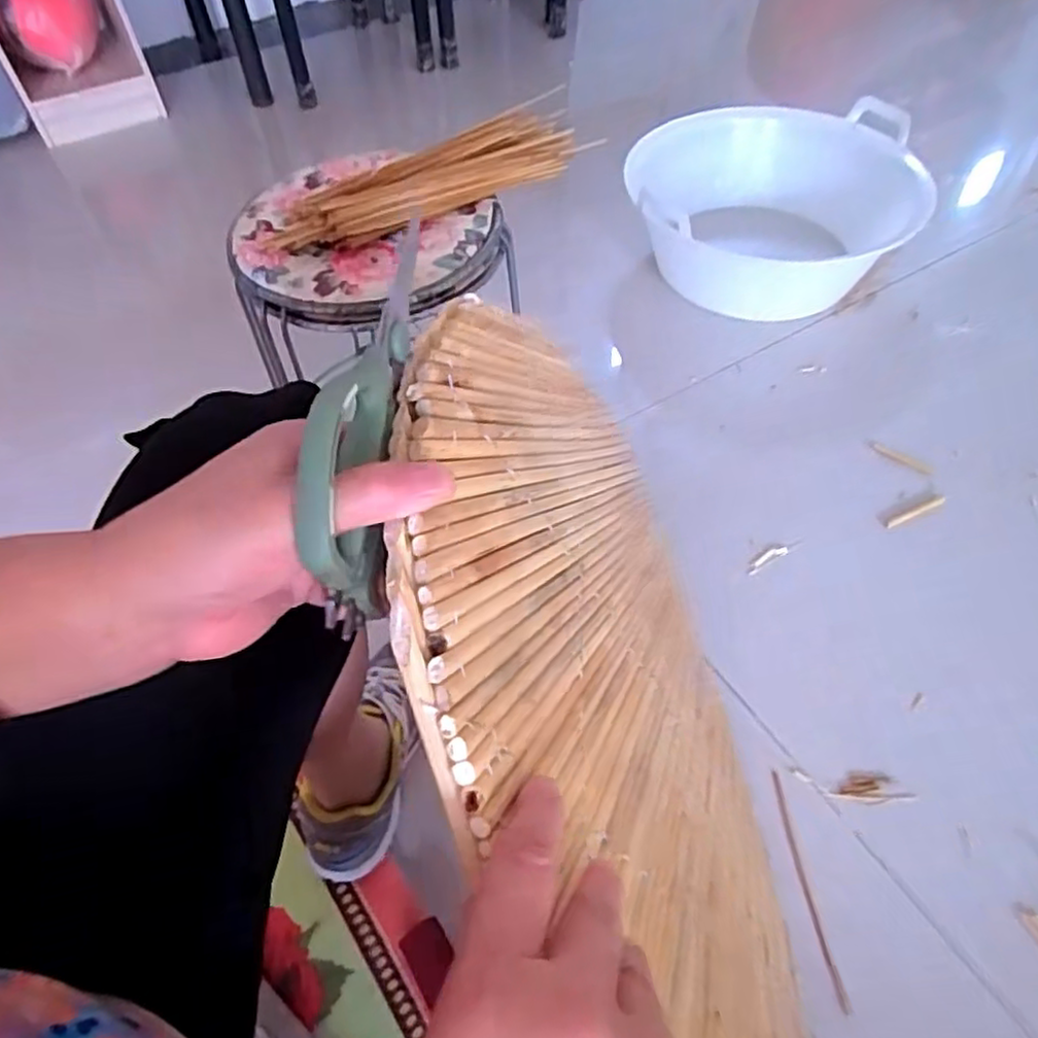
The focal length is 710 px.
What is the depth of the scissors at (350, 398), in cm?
27.9
